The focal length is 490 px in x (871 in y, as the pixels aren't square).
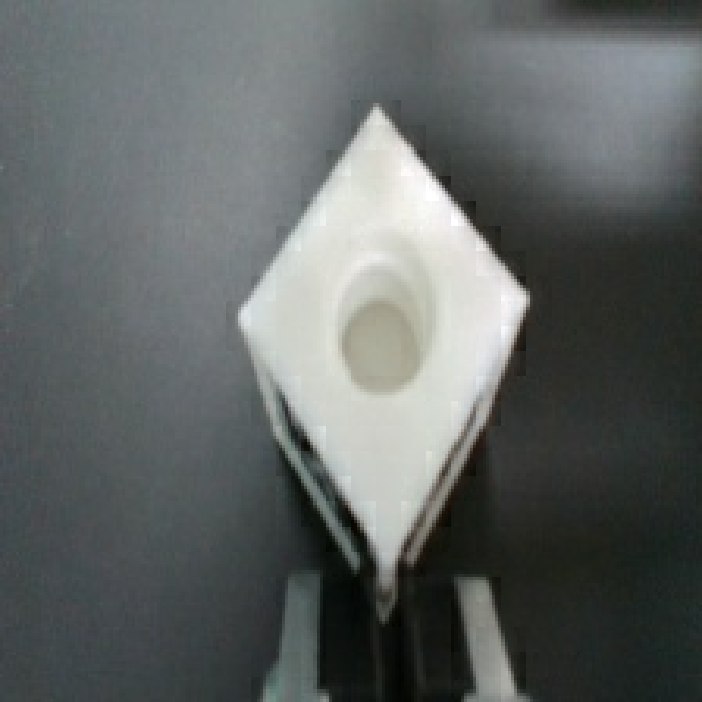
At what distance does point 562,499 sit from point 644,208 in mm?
43

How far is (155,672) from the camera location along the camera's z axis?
0.09m

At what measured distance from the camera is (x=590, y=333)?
101 millimetres

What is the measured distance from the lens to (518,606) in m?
0.09

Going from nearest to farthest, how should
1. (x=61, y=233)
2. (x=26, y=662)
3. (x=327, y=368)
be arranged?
(x=327, y=368) < (x=26, y=662) < (x=61, y=233)

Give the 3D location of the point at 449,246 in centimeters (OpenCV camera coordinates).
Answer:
(1.4, -0.8, 7.4)

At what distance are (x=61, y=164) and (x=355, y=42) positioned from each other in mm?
72

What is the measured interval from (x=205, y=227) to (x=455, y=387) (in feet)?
0.22

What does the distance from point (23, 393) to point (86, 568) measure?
27 millimetres

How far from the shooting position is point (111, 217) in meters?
0.11

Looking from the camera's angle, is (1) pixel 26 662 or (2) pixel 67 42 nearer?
(1) pixel 26 662

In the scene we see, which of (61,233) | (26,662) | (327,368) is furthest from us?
(61,233)

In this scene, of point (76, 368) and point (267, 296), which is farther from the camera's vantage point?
point (76, 368)

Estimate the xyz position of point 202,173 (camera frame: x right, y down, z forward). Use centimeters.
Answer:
(-3.5, -2.2, 11.4)

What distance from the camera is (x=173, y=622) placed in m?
0.09

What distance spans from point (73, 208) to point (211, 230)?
3.2cm

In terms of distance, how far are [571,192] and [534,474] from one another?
0.125 ft

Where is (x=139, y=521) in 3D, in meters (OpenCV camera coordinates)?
(-0.042, 0.019, 0.096)

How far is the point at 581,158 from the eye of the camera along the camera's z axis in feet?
0.36

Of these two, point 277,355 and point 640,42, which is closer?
point 277,355

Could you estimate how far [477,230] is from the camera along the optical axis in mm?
108

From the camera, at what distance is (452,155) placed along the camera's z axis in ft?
0.37

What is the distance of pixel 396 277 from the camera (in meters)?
0.08
